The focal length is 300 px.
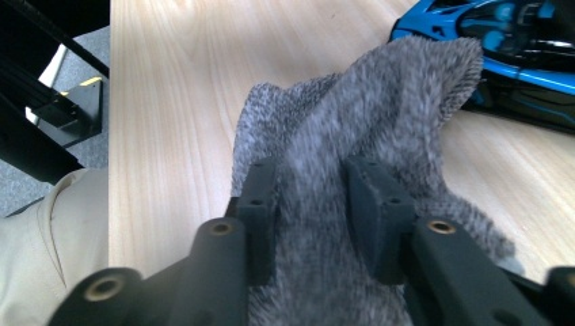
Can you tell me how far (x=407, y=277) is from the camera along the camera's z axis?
0.070 metres

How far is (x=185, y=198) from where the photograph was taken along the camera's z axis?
0.551 ft

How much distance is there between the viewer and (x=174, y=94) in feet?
0.684

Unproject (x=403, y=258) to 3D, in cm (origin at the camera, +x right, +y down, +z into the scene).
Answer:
(2.9, 2.3, 7.2)

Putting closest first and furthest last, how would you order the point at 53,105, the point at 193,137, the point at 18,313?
the point at 193,137
the point at 18,313
the point at 53,105

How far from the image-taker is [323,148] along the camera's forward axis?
101 millimetres

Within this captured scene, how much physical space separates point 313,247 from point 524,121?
0.399ft

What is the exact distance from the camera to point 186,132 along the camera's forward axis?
19.0 centimetres

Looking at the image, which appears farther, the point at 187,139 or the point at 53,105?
the point at 53,105

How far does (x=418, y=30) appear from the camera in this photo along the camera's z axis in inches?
6.15

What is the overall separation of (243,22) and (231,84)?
0.200 feet

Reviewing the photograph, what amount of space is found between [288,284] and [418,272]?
0.040 m

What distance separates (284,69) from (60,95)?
57.85 inches

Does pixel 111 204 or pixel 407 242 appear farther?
pixel 111 204

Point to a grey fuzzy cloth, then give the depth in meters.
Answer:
(353, 129), 0.105 meters

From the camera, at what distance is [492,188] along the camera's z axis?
12.9cm

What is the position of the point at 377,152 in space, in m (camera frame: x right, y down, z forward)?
(0.032, -0.004, 0.104)

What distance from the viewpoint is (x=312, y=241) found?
0.092 meters
